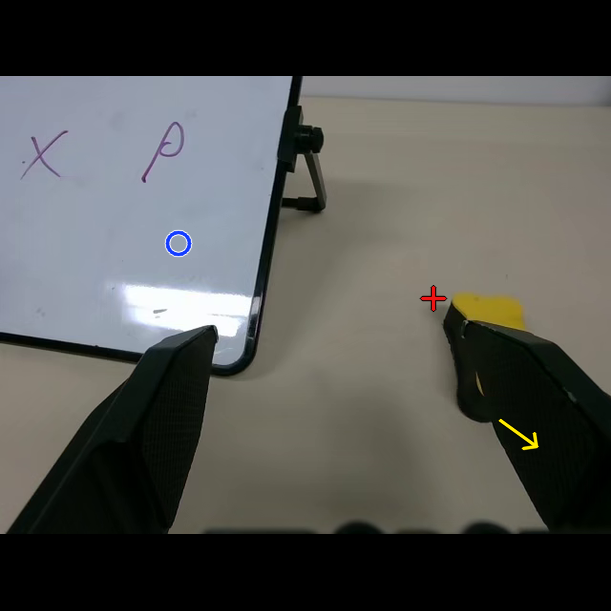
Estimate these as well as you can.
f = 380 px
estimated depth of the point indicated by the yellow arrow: 7.2 centimeters
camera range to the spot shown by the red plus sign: 23.3 centimeters
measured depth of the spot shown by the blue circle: 19.6 centimeters
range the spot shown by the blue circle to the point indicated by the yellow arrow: 17.5 centimeters
